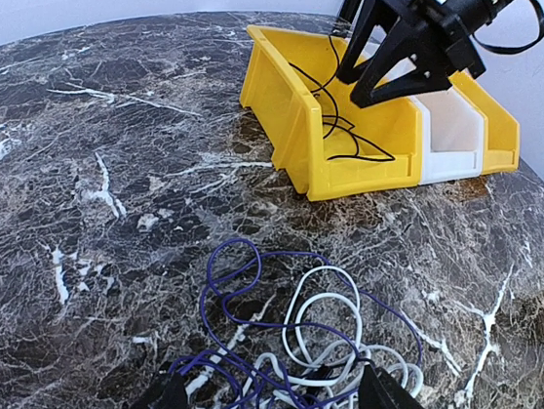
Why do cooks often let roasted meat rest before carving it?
Resting helps the meat hold on to its juices, so less runs out when it's carved.
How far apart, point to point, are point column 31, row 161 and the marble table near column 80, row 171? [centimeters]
About 4.8 cm, straight-line.
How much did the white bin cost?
I can't tell what the white bin cost just by looking at it.
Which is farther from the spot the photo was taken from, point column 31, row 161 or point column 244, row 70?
Point column 244, row 70 is farther.
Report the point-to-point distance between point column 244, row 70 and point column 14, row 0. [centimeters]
Roughly 35.6 cm in a straight line.
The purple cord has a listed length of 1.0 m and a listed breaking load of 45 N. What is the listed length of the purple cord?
The purple cord's listed length is 1.0 m.
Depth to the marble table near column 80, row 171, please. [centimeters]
22.8 cm from the camera.
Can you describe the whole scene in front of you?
A dark marble-patterned surface with white veins holds a tangle of purple and white cords near the bottom of the view. Toward the upper right are yellow and white open bins, and a black cord hangs into the nearest yellow one. A black robotic gripper reaches in over the bins from the top right.
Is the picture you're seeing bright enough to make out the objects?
Yes, the scene is well lit and the objects are easy to make out.
